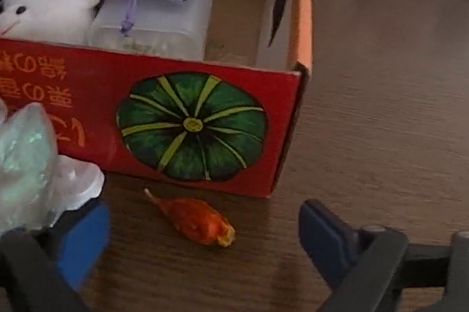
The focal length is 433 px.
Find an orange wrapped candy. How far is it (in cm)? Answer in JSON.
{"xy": [197, 218], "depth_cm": 16.8}
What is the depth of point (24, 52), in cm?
15.6
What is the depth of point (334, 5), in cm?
35.5
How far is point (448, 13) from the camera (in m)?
0.370
